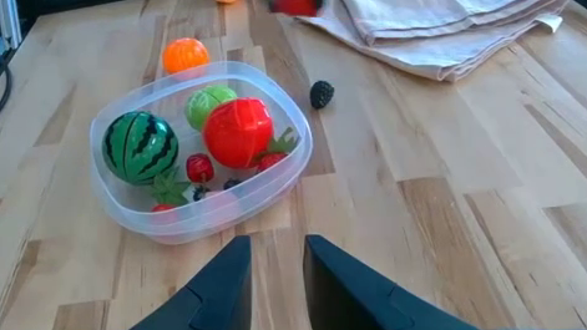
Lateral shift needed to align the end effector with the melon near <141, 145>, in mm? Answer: Left: 89 mm.
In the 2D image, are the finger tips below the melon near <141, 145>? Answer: Yes.
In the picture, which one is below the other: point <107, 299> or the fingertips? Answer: Point <107, 299>.
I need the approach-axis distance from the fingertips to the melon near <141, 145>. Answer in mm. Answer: Approximately 198 mm.
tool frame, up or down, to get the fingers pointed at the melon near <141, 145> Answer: Down.
